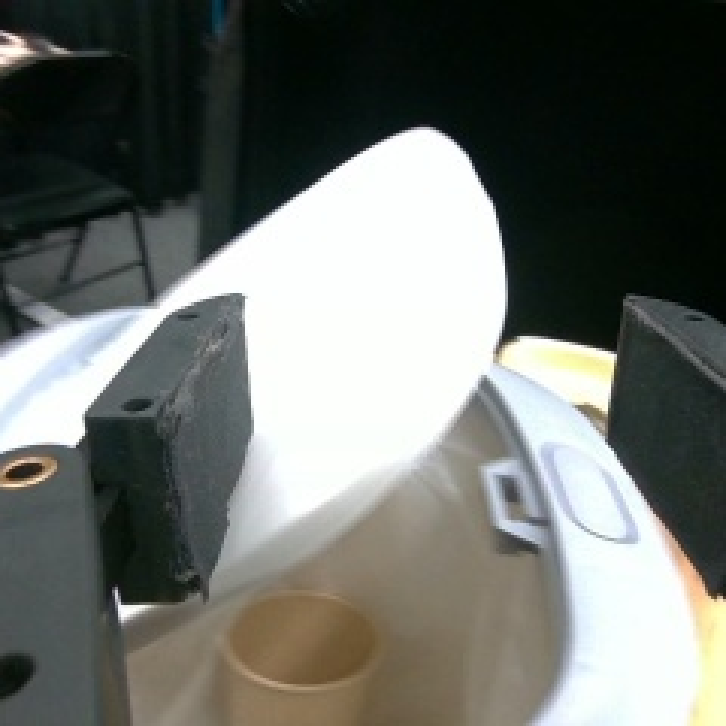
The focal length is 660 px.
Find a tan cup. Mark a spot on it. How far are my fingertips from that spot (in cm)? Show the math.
Where the fingertips would meet: pixel (416, 334), depth ≈ 10.8 cm
Tan cup: pixel (300, 645), depth ≈ 30.0 cm
Forward = object depth - fingertip depth = 30.0 - 10.8 = 19.2 cm
Right of the fingertips ≈ -4.4 cm
Down from the fingertips ≈ 13.4 cm
Total distance = √(forward² + right² + down²) = √(19.2² + (-4.4)² + 13.4²) = 23.8 cm
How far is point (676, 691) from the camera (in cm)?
14.6
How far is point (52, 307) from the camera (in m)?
1.90
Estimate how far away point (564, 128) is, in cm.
118.3
